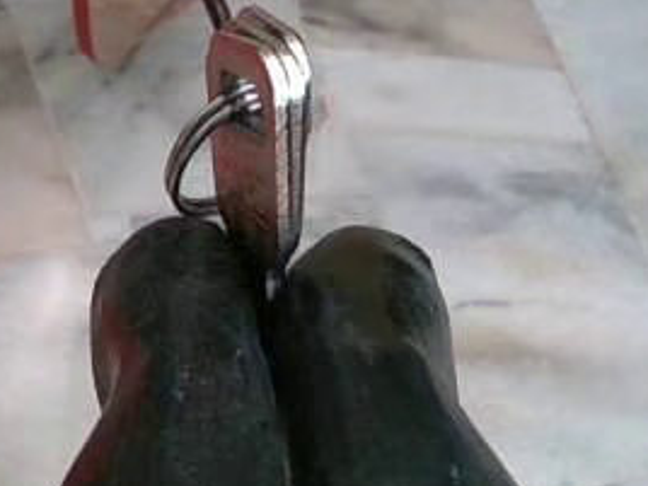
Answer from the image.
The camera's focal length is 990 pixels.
1. What's the z-distance of the surface at (129, 90) from the camera, in inches?
~43.7 inches.
2. How far does the camera sit from the surface at (56, 259), in inches?
~38.1 inches.
3. Could you figure out which of the surface at (124, 274) and the surface at (15, 22) is farther away?
The surface at (15, 22).
